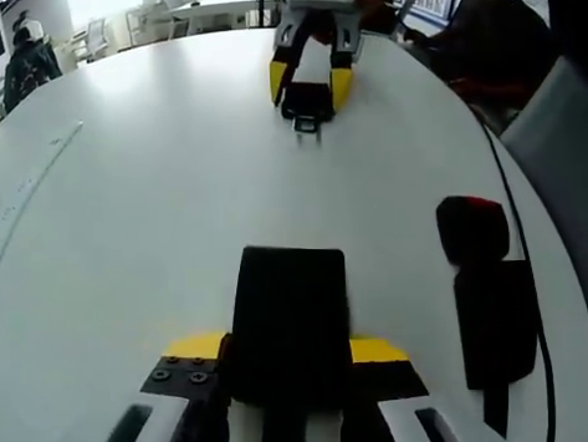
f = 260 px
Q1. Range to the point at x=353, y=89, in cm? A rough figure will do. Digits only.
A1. 30

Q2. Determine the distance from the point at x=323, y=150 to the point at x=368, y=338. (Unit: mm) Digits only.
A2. 155

